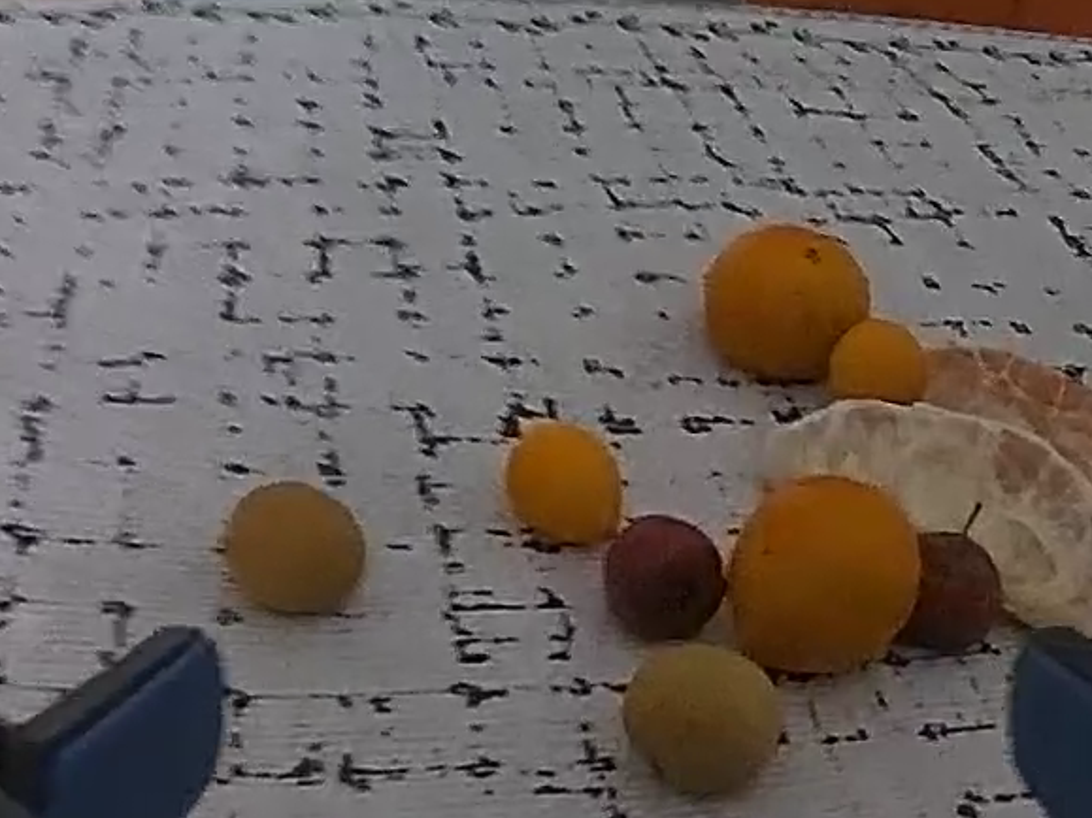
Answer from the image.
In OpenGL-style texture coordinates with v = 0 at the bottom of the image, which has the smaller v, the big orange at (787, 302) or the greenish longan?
the greenish longan
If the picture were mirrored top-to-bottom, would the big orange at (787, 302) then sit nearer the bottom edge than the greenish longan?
yes
